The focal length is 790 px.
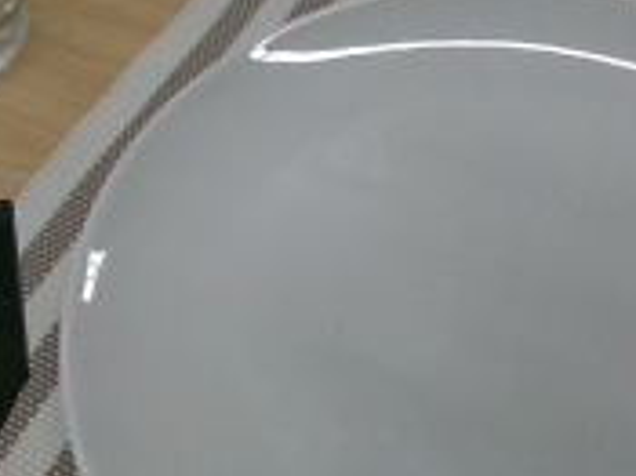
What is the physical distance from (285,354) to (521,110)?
0.314 feet

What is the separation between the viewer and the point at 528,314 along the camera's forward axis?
0.187 m

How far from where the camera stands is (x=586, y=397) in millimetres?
175

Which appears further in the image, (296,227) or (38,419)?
(296,227)

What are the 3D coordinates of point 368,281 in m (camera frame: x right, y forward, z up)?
(0.012, 0.196, -0.010)

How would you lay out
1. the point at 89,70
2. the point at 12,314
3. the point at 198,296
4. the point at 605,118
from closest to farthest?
the point at 12,314 → the point at 198,296 → the point at 605,118 → the point at 89,70

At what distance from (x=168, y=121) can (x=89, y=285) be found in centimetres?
5.3

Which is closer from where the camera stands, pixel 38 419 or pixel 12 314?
pixel 12 314

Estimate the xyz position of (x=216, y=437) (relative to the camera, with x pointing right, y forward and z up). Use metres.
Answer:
(-0.022, 0.174, -0.043)

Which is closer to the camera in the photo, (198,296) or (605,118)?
(198,296)

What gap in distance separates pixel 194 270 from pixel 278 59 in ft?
0.229

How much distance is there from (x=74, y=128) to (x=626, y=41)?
0.539ft

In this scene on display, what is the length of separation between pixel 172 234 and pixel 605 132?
118mm

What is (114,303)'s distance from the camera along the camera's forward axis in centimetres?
18.6

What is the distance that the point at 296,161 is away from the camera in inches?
8.57

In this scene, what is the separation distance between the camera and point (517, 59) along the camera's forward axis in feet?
0.747

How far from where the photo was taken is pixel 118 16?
0.894 ft

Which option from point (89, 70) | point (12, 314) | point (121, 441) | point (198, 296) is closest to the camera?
point (12, 314)

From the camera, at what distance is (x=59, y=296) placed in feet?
0.671

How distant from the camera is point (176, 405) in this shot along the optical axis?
0.177 meters

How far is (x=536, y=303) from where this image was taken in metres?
0.189

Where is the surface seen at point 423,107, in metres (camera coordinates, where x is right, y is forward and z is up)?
(0.030, 0.225, 0.037)

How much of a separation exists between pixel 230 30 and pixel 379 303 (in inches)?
4.66
